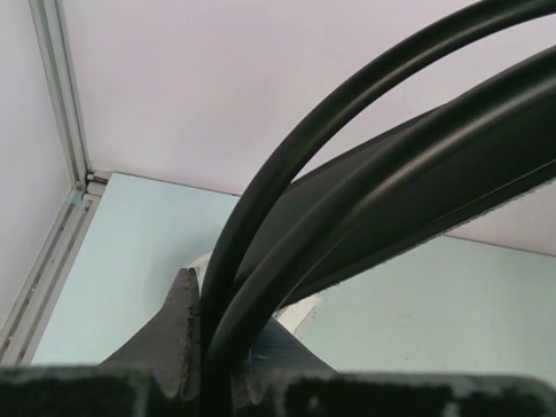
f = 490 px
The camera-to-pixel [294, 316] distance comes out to 26.4 inches.
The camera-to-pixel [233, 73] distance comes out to 27.8 inches.
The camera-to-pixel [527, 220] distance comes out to 34.2 inches.
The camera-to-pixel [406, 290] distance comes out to 32.4 inches.
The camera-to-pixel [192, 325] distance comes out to 3.8 inches.
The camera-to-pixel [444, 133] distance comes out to 2.8 inches.
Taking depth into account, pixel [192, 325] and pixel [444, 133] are 2.3 inches apart.
